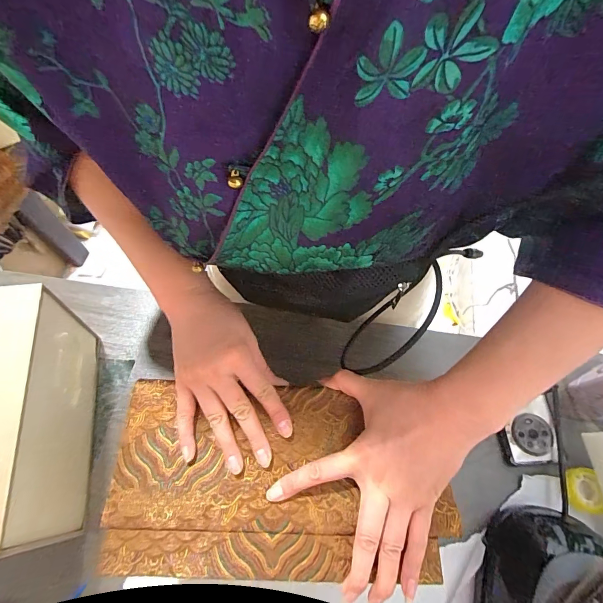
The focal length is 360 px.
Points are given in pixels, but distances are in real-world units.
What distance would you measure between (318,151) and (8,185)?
121.4 cm

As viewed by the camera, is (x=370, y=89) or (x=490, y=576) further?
(x=490, y=576)

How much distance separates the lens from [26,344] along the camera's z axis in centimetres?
37.5

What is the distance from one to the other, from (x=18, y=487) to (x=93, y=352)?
0.716ft

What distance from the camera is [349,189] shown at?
0.200m

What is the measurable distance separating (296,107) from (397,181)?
0.214 feet

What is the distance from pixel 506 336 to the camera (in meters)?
0.268

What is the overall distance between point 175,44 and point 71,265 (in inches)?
60.21

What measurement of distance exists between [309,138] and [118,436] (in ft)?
1.594

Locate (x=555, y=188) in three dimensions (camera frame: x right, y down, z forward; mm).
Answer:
(167, -75, 237)

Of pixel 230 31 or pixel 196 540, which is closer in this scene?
pixel 230 31

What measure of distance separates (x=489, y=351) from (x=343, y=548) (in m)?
0.194

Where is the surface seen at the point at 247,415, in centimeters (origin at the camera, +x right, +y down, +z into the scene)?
(-4.7, 10.0, 31.3)

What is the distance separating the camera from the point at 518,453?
48.2 cm

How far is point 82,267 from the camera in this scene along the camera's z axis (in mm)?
1456

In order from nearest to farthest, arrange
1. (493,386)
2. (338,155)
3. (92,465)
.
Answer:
1. (338,155)
2. (493,386)
3. (92,465)

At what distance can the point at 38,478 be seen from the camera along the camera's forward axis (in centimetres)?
36.5

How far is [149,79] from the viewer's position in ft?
0.599

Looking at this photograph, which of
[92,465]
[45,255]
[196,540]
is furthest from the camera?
[45,255]

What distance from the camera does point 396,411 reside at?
28.7 cm

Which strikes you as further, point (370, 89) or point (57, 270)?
point (57, 270)

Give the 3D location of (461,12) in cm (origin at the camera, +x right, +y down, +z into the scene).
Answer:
(6.1, -11.0, 13.7)

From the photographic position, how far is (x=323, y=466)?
11.48 inches
